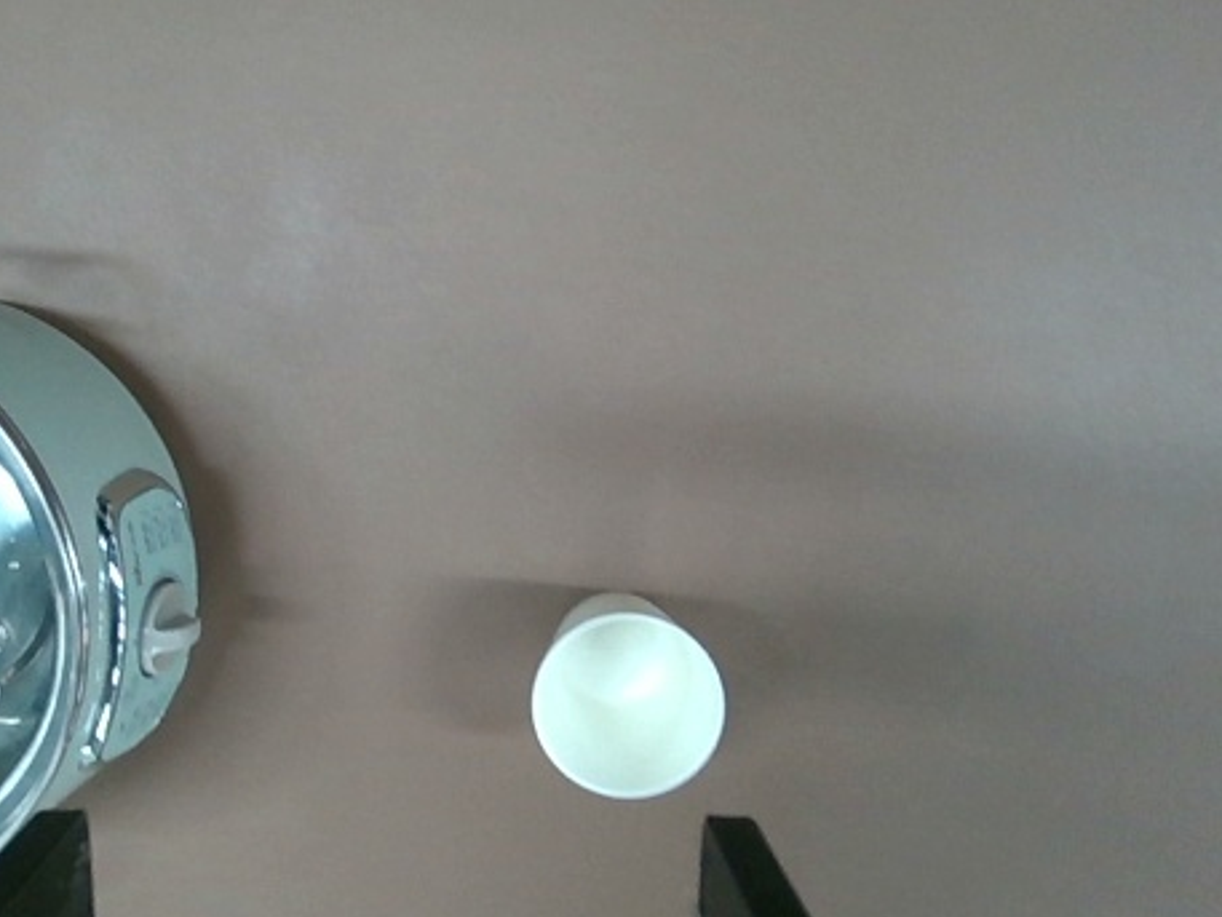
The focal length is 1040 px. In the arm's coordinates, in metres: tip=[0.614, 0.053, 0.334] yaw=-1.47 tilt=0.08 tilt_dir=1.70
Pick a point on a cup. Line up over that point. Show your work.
Cup: at (627, 701)
Spot straight below the gripper: (499, 544)
Error right in the picture ≈ 0.055 m
Error up in the picture ≈ -0.052 m
Picture right, in the arm's axes = (cos(yaw), sin(yaw)) = (cos(-1.47), sin(-1.47)) = (0.101, -0.995)
Picture up, in the arm's axes = (-sin(yaw), cos(yaw)) = (0.995, 0.101)
Move = error right × picture right + error up × picture up = 0.055 × (0.101, -0.995) + (-0.052) × (0.995, 0.101) = (-0.046, -0.060) m
New position = tip + move = (0.614, 0.053) + (-0.046, -0.060) = (0.568, -0.007) m
Length of the move = √((-0.046)² + (-0.060)²) = 0.076 m
Lined up already (within 0.02 m)? 0.076 ≥ 0.02, so no
